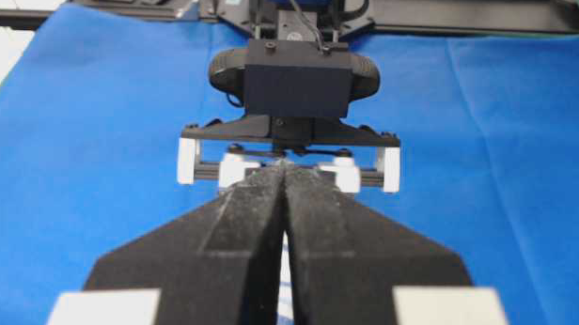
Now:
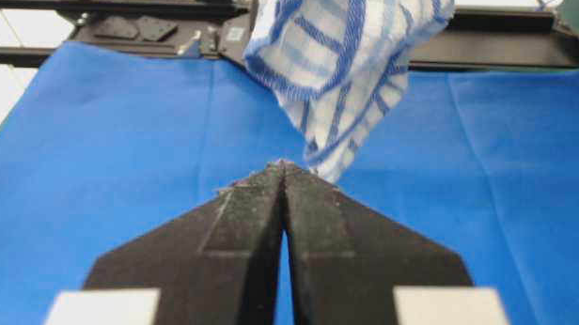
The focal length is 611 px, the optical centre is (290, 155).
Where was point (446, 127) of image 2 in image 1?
[445, 90]
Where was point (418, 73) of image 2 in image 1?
[417, 38]
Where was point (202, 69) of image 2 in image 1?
[201, 32]
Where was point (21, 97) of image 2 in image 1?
[19, 57]
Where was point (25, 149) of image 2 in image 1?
[24, 108]
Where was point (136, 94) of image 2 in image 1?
[135, 56]
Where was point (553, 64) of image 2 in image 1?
[552, 30]
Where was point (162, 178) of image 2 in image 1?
[161, 137]
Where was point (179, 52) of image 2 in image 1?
[177, 15]
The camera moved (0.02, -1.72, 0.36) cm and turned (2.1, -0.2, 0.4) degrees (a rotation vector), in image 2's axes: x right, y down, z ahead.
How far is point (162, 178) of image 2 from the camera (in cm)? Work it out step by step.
Same point in image 1: (161, 137)
Lens distortion: small
With the camera's turn undone = (161, 137) rotated by (-2.1, 0.2, -0.4) degrees = (163, 160)
Disparity in y = 160 - 178 = -18 px
Pixels from centre = 160 - 155 = 5 px
Depth = (focal length * move down - pixels from centre * move ahead) / disparity = (611 * (-1.72) - 5 * 0.36) / (-18) = (-1050.92 - 1.8) / (-18) = -1052.72 / (-18) = 58.5 cm
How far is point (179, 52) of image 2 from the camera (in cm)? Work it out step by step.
Same point in image 1: (177, 15)
Lens distortion: small
With the camera's turn undone = (177, 15) rotated by (-2.1, 0.2, -0.4) degrees = (179, 39)
Disparity in y = 39 - 52 = -13 px
Pixels from centre = 39 - 155 = -116 px
Depth = (focal length * move down - pixels from centre * move ahead) / disparity = (611 * (-1.72) - (-116) * 0.36) / (-13) = (-1050.92 - (-41.76)) / (-13) = -1009.16 / (-13) = 77.6 cm
